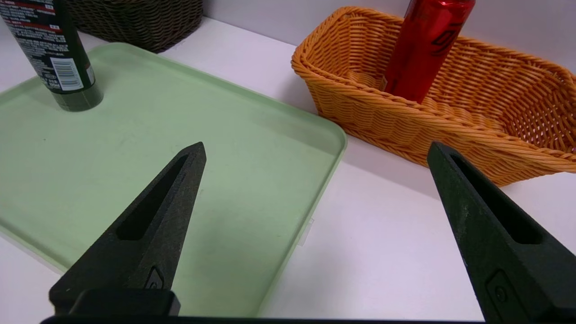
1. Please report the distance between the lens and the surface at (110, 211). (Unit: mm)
Roughly 262 mm.
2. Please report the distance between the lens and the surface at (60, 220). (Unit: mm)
Roughly 253 mm.
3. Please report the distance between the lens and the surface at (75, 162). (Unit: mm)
Roughly 294 mm.
